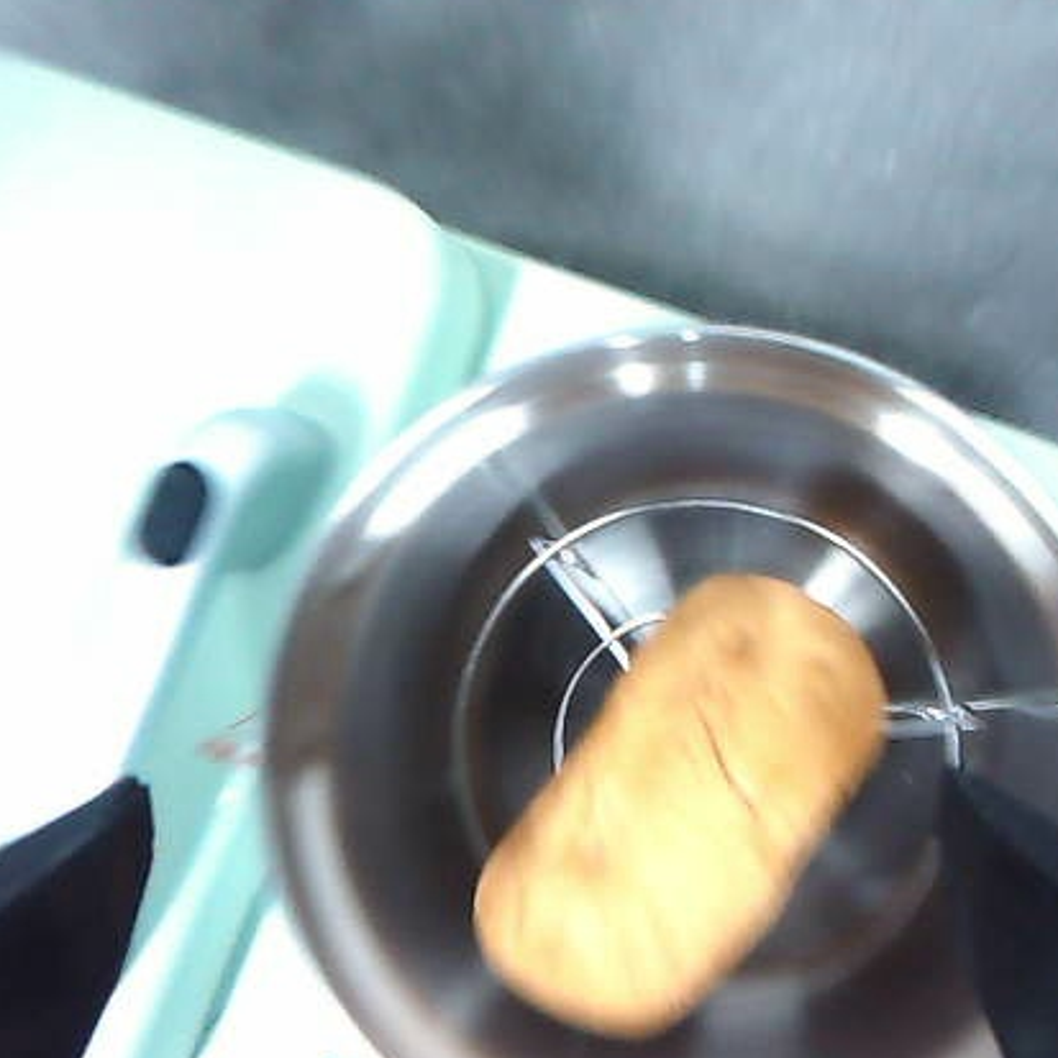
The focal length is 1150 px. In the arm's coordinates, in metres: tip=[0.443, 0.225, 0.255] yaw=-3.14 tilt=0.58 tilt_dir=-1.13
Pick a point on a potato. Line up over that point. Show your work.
Potato: at (657, 856)
Spot straight below the gripper: (666, 775)
Error right in the picture ≈ -0.002 m
Error up in the picture ≈ -0.014 m
Picture right, in the arm's axes = (cos(yaw), sin(yaw)) = (cos(-3.14), sin(-3.14)) = (-1.000, -0.002)
Picture up, in the arm's axes = (-sin(yaw), cos(yaw)) = (0.002, -1.000)
Move = error right × picture right + error up × picture up = -0.002 × (-1.000, -0.002) + (-0.014) × (0.002, -1.000) = (0.002, 0.014) m
Goal = tip + move = (0.443, 0.225) + (0.002, 0.014) = (0.445, 0.239) m
Distance to move = √(0.002² + 0.014²) = 0.014 m
Lined up already (within 0.02 m)? 0.014 < 0.02, so yes
